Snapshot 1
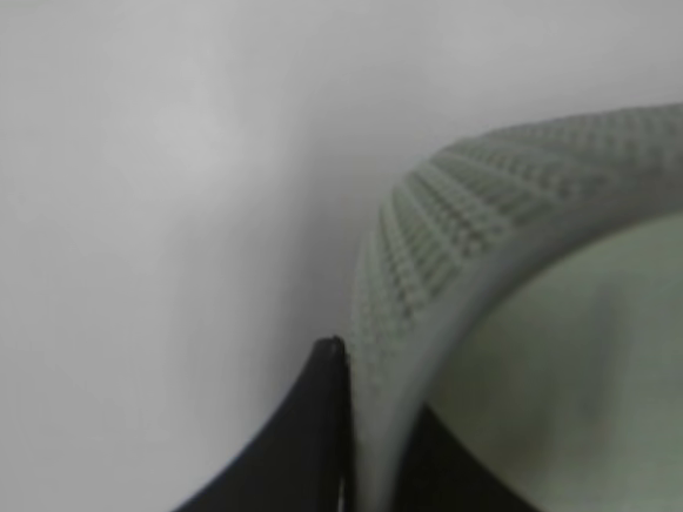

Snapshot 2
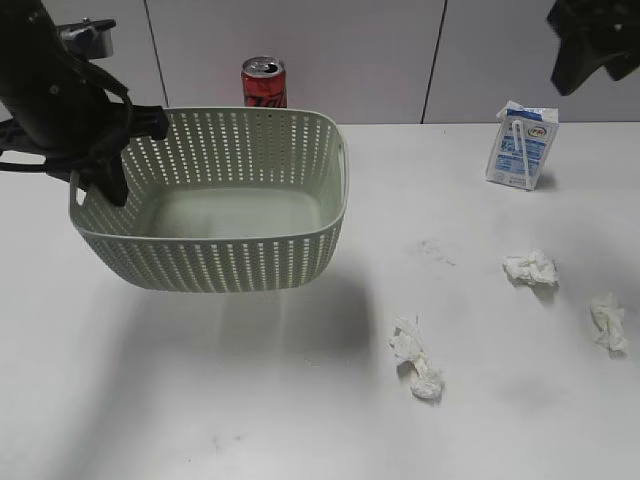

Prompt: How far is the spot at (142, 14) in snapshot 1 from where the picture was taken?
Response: 0.220 metres

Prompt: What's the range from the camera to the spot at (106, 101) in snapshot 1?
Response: 0.227 metres

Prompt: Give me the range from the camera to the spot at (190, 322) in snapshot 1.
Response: 0.250 metres

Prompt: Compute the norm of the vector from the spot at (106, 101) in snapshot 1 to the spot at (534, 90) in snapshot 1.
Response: 0.170 metres

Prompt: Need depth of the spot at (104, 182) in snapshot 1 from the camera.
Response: 0.235 metres

